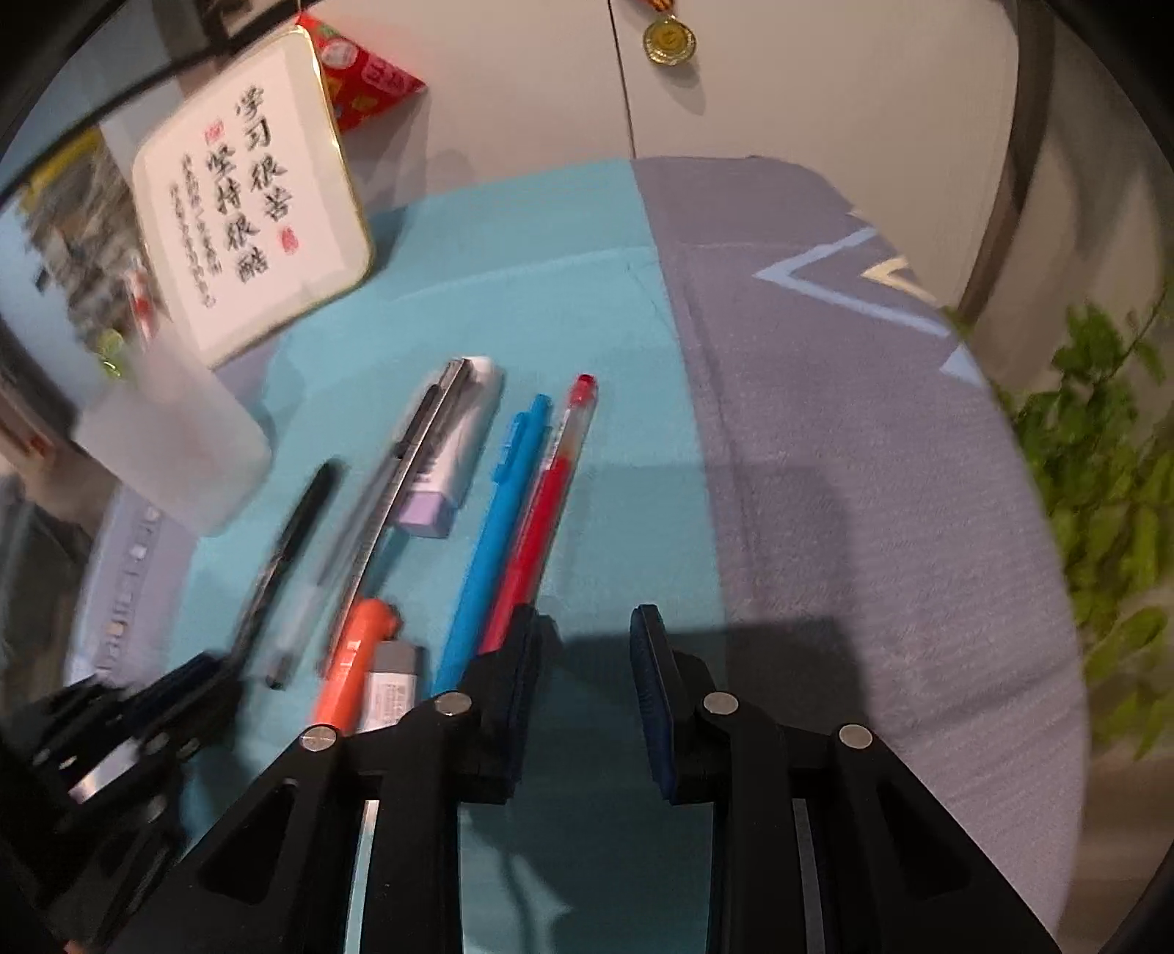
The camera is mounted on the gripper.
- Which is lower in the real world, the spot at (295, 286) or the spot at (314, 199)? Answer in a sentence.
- The spot at (295, 286) is lower.
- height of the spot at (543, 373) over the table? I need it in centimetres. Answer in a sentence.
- Its height is 0.0 cm.
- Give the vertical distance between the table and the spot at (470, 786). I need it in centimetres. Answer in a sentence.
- It's 5.3 cm up.
